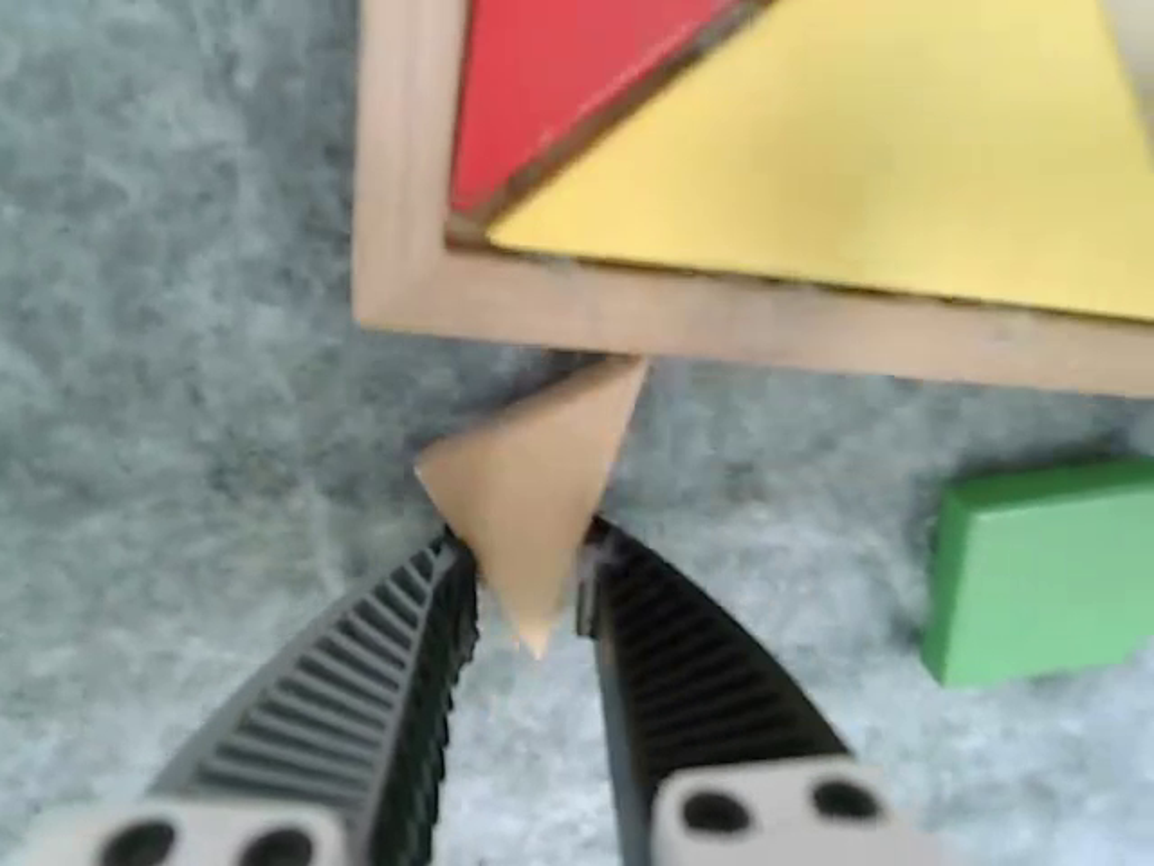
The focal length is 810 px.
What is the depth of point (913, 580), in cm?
13.8
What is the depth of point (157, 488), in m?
0.108
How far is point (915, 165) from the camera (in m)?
0.098
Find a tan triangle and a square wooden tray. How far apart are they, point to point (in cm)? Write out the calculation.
Tan triangle: pixel (534, 480), depth ≈ 11.1 cm
Square wooden tray: pixel (722, 318), depth ≈ 10.4 cm
Difference across the image ≈ 3.2 cm
Depth difference = 11.1 − 10.4 = 0.7 cm
Distance = √(difference across the image² + depth difference²) = √(3.2² + 0.7²) = 3.3 cm
